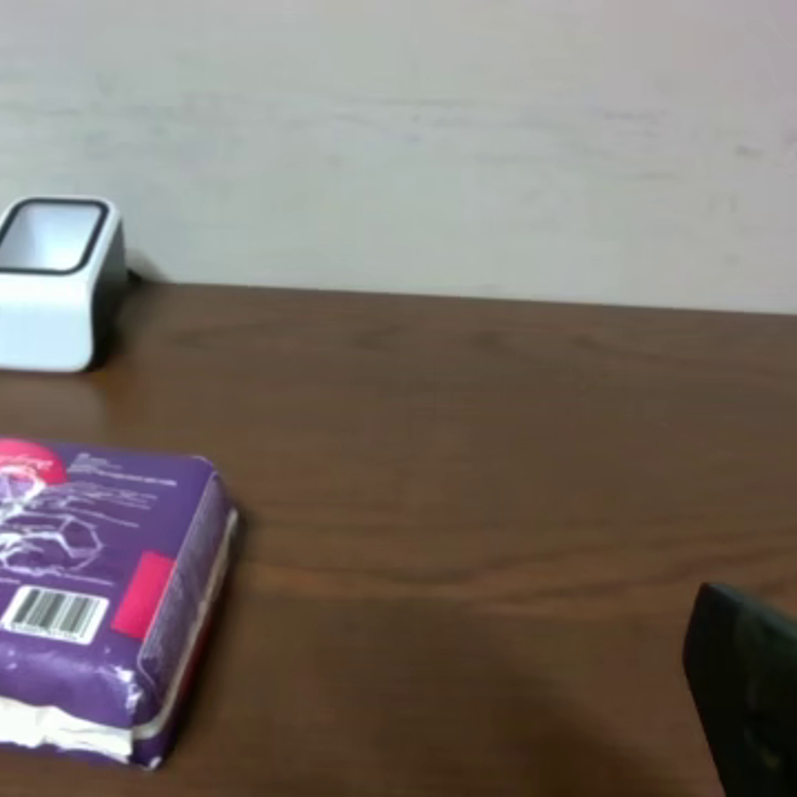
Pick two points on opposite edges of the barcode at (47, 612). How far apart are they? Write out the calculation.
Actual span ≈ 2.9 cm
Endpoints: (10, 606), (97, 621)
Span in the image = √((97 - 10)² + (621 - 606)²) = 88 px
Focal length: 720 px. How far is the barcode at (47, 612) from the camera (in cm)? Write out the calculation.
Depth = focal length × actual span / span in the image = 720 × 2.9 / 88 = 23.7 cm
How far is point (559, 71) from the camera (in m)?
0.493
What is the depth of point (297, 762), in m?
0.252
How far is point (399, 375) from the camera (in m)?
0.480
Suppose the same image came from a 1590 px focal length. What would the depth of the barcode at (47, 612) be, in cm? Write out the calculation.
Depth = focal length × actual span / span in the image = 1590 × 2.9 / 88 = 52.4 cm
